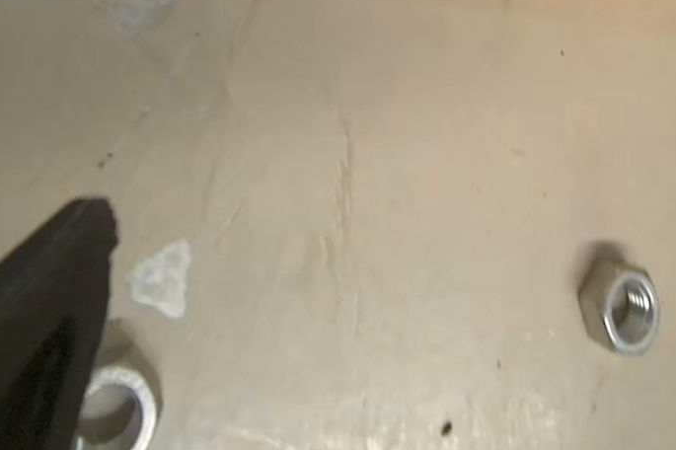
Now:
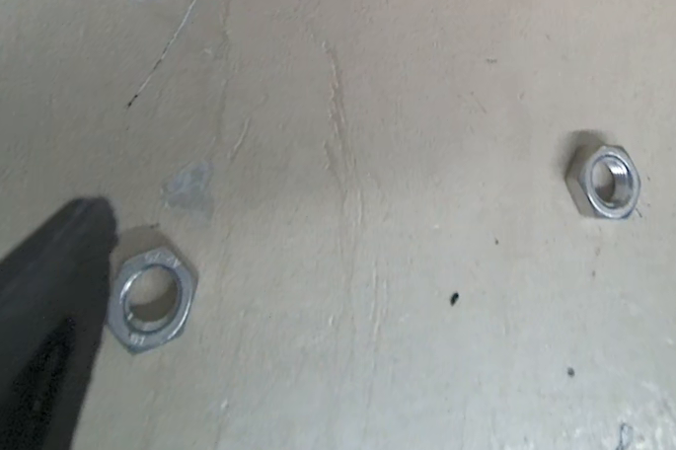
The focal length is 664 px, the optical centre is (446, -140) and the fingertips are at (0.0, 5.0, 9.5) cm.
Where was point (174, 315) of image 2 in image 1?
[129, 439]
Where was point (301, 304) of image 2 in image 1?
[276, 428]
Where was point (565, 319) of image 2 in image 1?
out of view
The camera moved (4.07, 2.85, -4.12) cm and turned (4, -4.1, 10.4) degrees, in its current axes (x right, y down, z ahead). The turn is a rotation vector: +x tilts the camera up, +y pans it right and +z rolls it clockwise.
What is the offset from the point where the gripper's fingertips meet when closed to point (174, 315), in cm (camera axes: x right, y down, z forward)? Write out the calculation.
Match in image 1: (129, 439)
Lens distortion: small
With the camera's turn undone = (129, 439) rotated by (-4, 4.1, -10.4) degrees = (283, 556)
Disparity in y = 556 − 315 = 241 px
Pixels from centre = 556 − (-140) = 696 px
Depth = (focal length × move down − pixels from centre × move ahead) ÷ disparity = (664 × 2.85 − 696 × (-4.12)) ÷ 241 = (1892.4 − (-2867.52)) ÷ 241 = 4759.92 ÷ 241 = 19.8 cm
Right of the camera ≈ -8.1 cm
Down from the camera ≈ 12.7 cm
Offset = (right, down, depth) − fingertips = (-8.1, 12.7, 19.8) − (0.0, 5.0, 9.5) = (-8.1, 7.7, 10.3) cm
If I closed now, would that point be between the fingertips? no
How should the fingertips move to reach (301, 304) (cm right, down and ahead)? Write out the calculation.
Match in image 1: (276, 428)
Lens distortion: small
With the camera's turn undone = (276, 428) rotated by (-4, 4.1, -10.4) degrees = (431, 526)
Disparity in y = 526 − 304 = 222 px
Pixels from centre = 526 − (-140) = 666 px
Depth = (focal length × move down − pixels from centre × move ahead) ÷ disparity = (664 × 2.85 − 666 × (-4.12)) ÷ 222 = (1892.4 − (-2743.92)) ÷ 222 = 4636.32 ÷ 222 = 20.9 cm
Right of the camera ≈ -4.5 cm
Down from the camera ≈ 13.1 cm
Offset = (right, down, depth) − fingertips = (-4.5, 13.1, 20.9) − (0.0, 5.0, 9.5) = (-4.5, 8.1, 11.4) cm
If I closed now, would that point be between the fingertips? no
